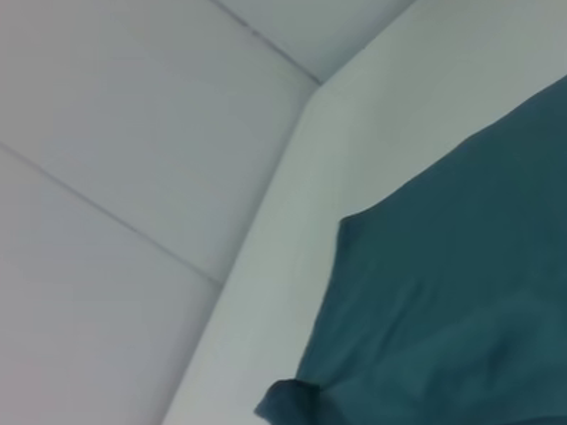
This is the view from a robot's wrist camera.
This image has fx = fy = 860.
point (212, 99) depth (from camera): 124 cm
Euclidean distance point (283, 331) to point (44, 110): 46 cm
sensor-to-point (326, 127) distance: 116 cm
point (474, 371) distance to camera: 50 cm
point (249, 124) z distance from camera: 126 cm
